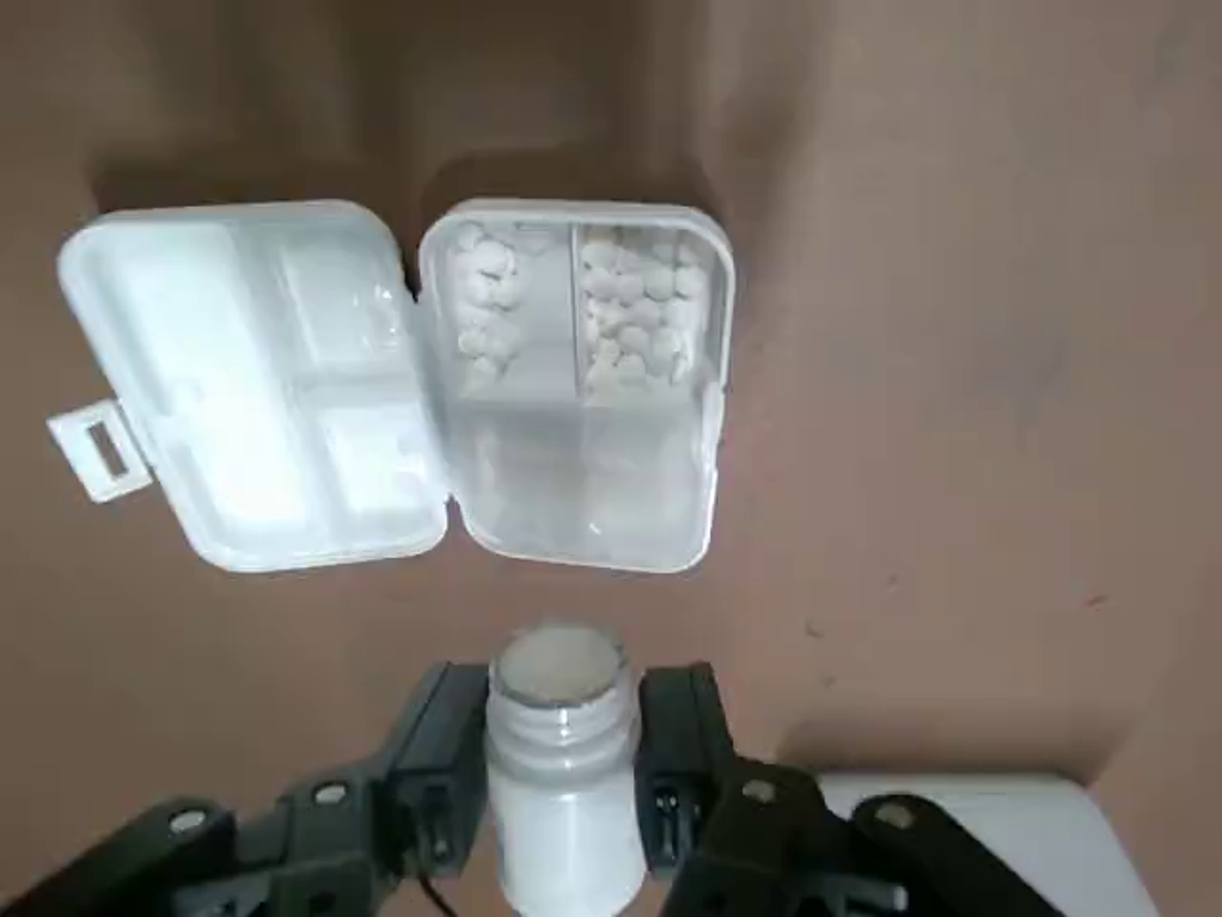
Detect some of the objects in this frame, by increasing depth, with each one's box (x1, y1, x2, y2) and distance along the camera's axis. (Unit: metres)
- white pill: [456, 224, 485, 252], 0.169 m
- white pill: [582, 239, 619, 269], 0.169 m
- white pill: [615, 246, 642, 273], 0.170 m
- white pill: [674, 266, 708, 298], 0.171 m
- white pill: [472, 239, 514, 275], 0.173 m
- white pill: [645, 267, 676, 302], 0.173 m
- white pill: [582, 267, 617, 300], 0.175 m
- white pill: [617, 273, 645, 302], 0.175 m
- white pill: [664, 298, 705, 334], 0.179 m
- white pill: [464, 273, 493, 306], 0.179 m
- white pill: [628, 298, 663, 331], 0.180 m
- white pill: [491, 275, 521, 309], 0.180 m
- white pill: [619, 325, 651, 353], 0.185 m
- white pill: [594, 338, 622, 363], 0.187 m
- white pill: [456, 327, 489, 357], 0.189 m
- white pill: [615, 353, 647, 382], 0.189 m
- white pill box: [50, 199, 735, 573], 0.192 m
- white plastic object: [819, 774, 1157, 917], 0.319 m

